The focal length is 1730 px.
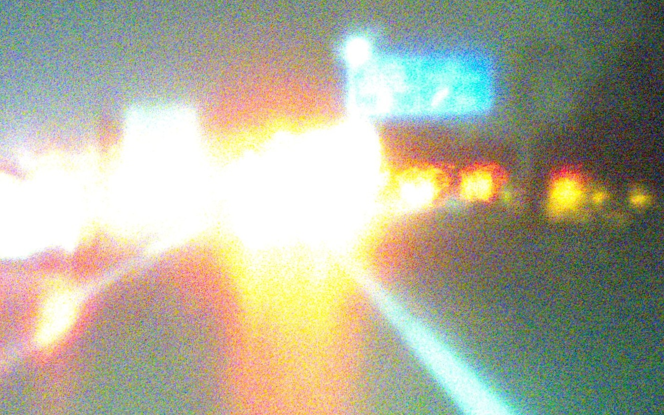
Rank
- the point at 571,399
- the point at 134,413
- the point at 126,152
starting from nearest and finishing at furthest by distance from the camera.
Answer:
1. the point at 134,413
2. the point at 571,399
3. the point at 126,152

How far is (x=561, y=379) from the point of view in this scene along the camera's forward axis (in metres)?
13.3

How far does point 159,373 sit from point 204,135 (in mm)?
45269

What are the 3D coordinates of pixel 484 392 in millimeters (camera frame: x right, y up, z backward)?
(1078, -1301, -12261)

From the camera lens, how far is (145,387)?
12298mm

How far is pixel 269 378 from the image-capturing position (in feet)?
42.4

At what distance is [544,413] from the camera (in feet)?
35.0

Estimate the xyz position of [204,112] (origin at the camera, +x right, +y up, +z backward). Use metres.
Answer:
(-4.29, 3.18, -58.22)

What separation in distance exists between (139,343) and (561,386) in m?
4.37

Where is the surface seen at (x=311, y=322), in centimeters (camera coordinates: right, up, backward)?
(-21, -116, -1747)

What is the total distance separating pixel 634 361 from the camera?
1457 centimetres

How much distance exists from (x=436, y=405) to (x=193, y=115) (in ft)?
155

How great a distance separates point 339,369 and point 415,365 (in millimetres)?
656

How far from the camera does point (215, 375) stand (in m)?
13.3

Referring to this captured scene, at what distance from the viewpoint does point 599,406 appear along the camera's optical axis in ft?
38.4

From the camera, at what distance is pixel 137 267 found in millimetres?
28042

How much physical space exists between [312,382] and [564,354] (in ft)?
9.44

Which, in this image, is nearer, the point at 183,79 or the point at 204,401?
the point at 204,401

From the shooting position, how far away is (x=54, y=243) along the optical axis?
87.6 feet

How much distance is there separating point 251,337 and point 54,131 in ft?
177

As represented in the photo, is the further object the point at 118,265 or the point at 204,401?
the point at 118,265

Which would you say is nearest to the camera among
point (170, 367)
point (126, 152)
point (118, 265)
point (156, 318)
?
point (170, 367)

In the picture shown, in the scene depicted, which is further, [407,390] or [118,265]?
[118,265]
